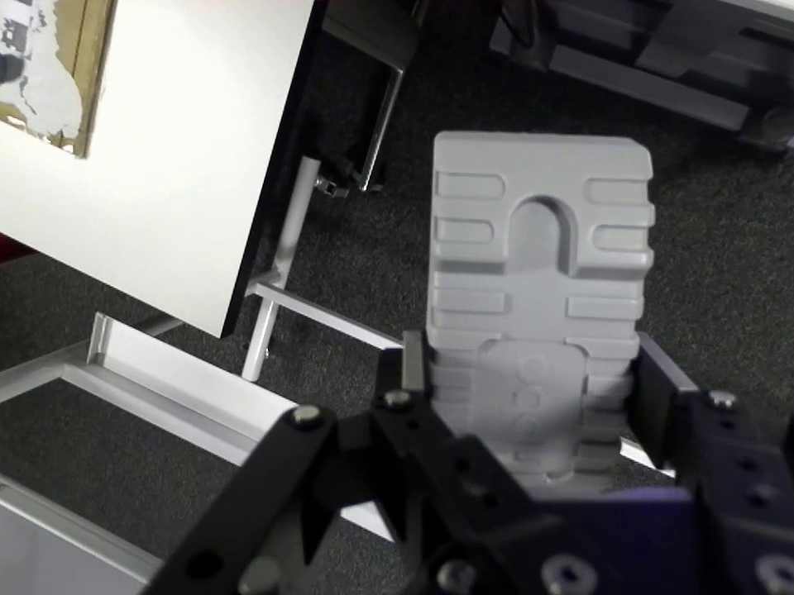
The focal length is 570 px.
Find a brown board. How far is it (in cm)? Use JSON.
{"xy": [88, 92], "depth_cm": 55.3}
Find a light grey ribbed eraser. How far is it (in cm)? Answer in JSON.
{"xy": [541, 307], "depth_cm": 14.6}
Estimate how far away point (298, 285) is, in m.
1.374
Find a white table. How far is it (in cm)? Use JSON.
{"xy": [166, 166], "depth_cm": 55.4}
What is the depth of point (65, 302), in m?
1.588
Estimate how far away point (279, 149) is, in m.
0.528
